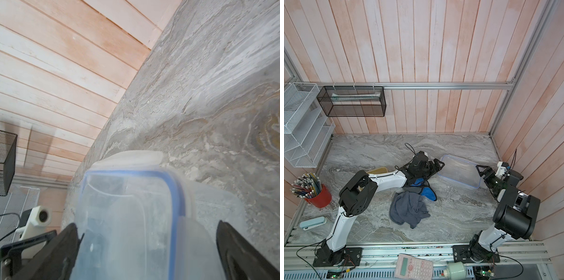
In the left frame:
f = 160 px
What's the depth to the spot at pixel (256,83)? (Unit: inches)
approx. 6 in
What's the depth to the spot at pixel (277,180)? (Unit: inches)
approx. 5 in
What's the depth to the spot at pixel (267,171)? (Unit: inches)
approx. 5 in
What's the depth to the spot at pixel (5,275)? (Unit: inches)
approx. 9 in
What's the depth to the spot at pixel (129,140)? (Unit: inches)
approx. 15 in
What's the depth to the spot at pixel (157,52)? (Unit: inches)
approx. 14 in
